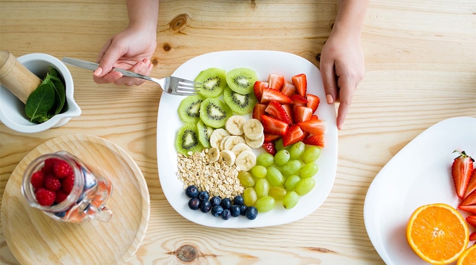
Quick one: depth of the kiwi slice at (x=215, y=112)?
(A) 77.3 centimeters
(B) 109.8 centimeters
A
From the camera's point of view, is the glass jar or the green kiwi slice at (x=239, y=101) farther away?
(A) the glass jar
(B) the green kiwi slice
B
Compute the depth of the bunch of green grape in camera coordinates.
(A) 20.4 centimeters
(B) 39.3 centimeters
(C) 75.5 centimeters
C
